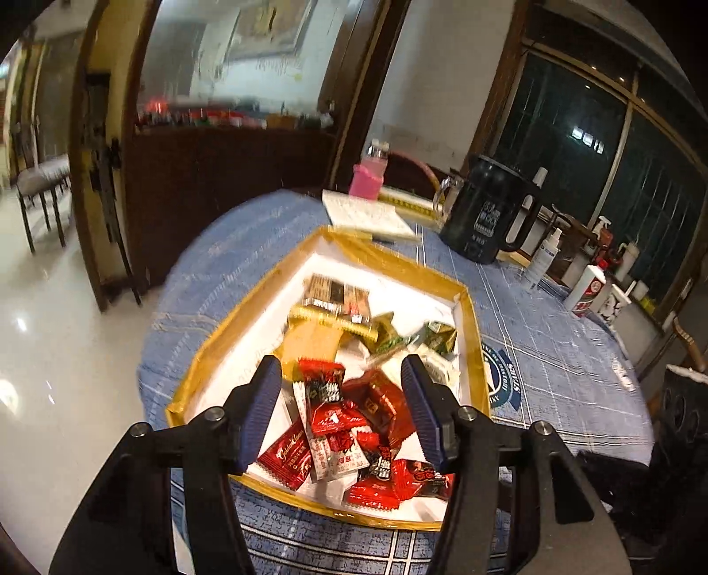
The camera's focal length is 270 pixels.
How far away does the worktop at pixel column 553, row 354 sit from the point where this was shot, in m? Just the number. 0.371
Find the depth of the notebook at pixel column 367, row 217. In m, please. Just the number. 0.563
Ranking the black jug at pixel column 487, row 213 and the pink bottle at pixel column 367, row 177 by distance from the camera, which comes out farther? pink bottle
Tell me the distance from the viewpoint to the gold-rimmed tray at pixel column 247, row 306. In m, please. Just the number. 0.224
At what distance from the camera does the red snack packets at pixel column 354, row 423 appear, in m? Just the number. 0.167
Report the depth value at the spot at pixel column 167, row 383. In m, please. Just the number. 0.194
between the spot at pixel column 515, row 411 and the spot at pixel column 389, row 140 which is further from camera spot at pixel column 389, row 140
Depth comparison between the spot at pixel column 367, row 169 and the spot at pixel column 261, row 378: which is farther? spot at pixel column 367, row 169
